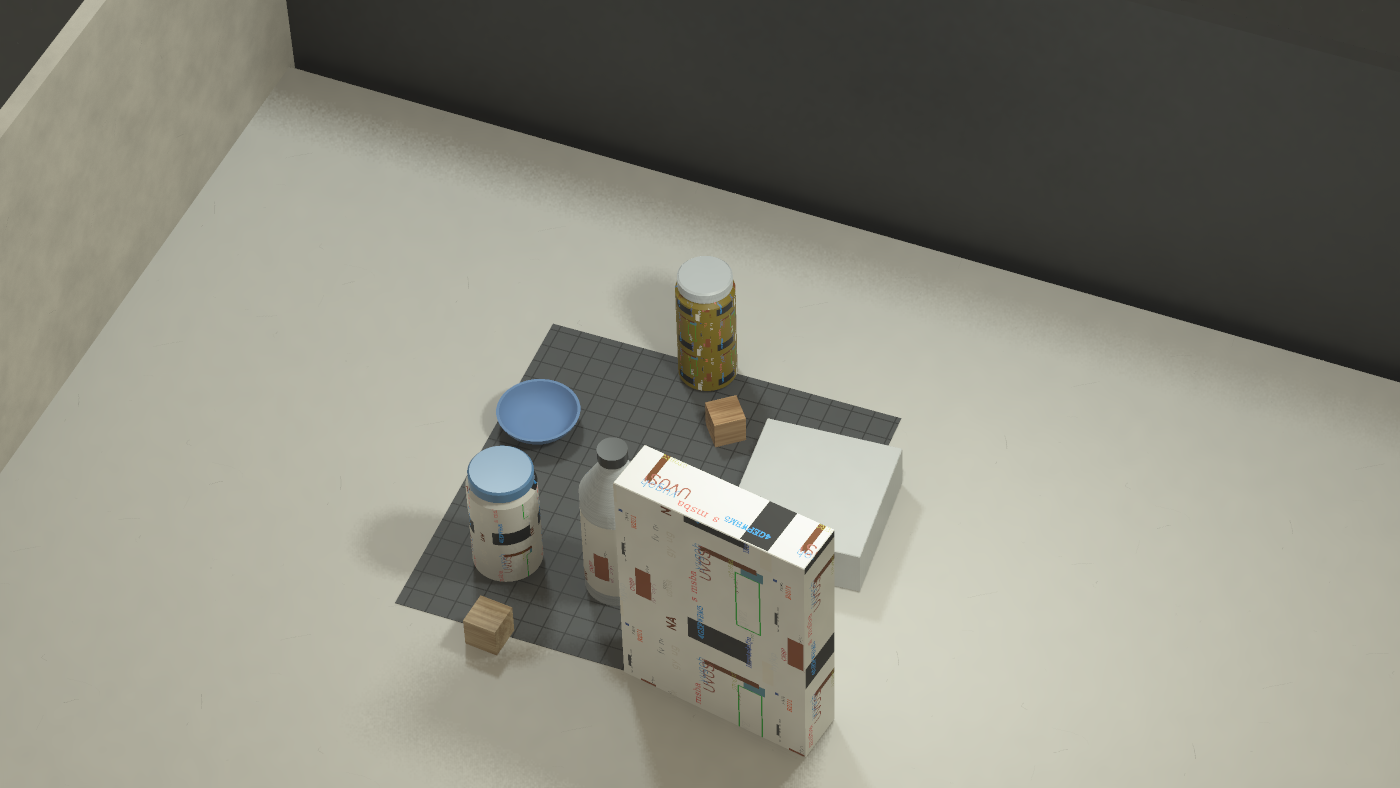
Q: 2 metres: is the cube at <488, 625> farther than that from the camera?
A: Yep
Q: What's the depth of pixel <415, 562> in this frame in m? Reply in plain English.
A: Somewhere near 4.15 metres.
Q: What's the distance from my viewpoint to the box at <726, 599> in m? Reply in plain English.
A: It's roughly 3.86 metres from the lens.
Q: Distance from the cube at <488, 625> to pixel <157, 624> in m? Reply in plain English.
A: About 0.33 metres, straight-line.
